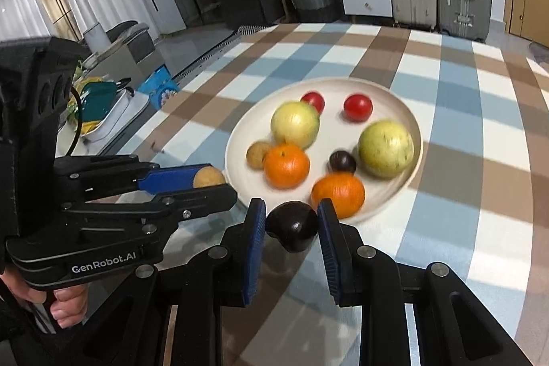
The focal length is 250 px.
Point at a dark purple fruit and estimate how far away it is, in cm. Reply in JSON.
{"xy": [292, 225], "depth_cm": 11.6}
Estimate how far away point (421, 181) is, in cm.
20.4
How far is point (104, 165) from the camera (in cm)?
13.9
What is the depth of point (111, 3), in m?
2.456
